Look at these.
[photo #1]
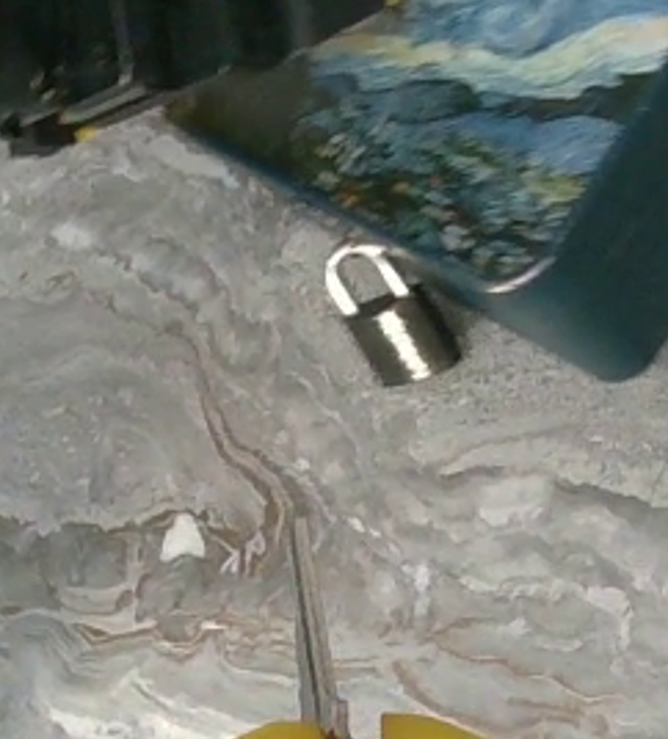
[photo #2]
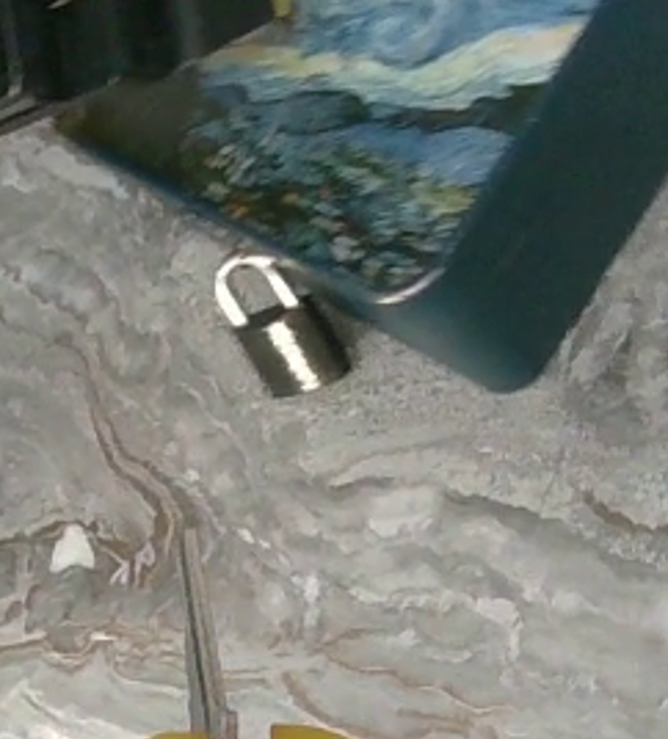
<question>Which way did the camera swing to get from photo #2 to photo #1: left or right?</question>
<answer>Left</answer>
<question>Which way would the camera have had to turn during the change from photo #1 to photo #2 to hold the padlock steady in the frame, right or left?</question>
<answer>Left</answer>
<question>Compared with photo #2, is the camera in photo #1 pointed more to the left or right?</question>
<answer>Left</answer>
